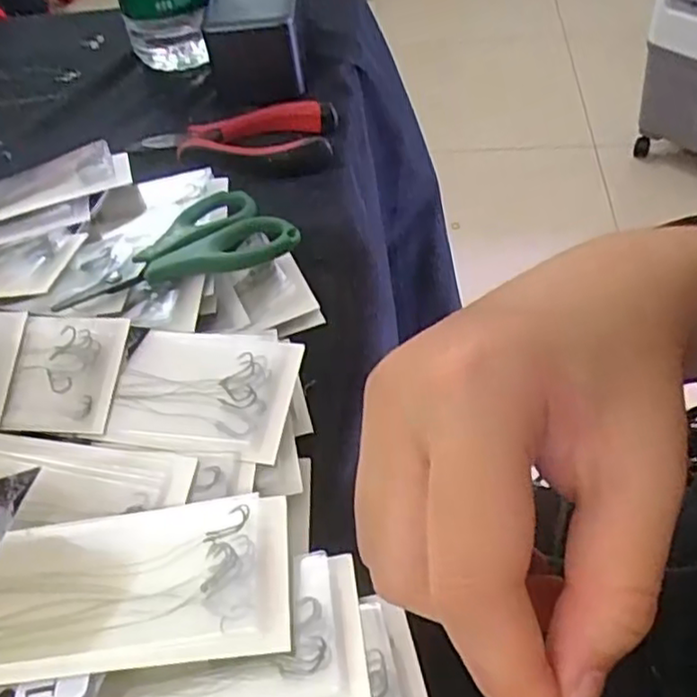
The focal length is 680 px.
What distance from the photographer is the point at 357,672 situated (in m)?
0.180

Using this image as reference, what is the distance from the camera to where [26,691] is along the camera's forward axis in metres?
0.180

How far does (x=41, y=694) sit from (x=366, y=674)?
86 millimetres

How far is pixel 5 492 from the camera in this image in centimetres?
18.7

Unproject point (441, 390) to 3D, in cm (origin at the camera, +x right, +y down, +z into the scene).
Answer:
(2.1, 0.9, 15.1)

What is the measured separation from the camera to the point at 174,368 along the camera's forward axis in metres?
0.245

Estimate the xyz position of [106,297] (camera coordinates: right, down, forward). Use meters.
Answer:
(-0.095, -0.020, 0.266)

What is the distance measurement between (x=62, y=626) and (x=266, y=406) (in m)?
0.089

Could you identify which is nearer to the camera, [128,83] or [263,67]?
[263,67]

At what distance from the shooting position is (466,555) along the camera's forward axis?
137mm

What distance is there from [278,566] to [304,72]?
0.317 metres

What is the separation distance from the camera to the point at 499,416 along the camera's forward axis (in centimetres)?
14.6

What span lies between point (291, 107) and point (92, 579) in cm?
27.1

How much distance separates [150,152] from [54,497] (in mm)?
218

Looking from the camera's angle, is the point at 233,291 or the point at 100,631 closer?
the point at 100,631

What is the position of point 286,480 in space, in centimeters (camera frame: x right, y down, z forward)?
(-2.0, 4.4, 22.5)

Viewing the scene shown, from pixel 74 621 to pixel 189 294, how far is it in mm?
131

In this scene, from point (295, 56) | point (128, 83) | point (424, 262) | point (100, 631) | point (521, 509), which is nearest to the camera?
point (521, 509)

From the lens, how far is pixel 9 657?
0.605 feet

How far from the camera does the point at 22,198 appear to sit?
0.328 m

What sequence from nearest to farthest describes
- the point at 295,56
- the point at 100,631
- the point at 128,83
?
the point at 100,631 → the point at 295,56 → the point at 128,83

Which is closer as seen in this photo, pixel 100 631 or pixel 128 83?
pixel 100 631

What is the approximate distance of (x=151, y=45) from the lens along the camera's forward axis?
437 millimetres
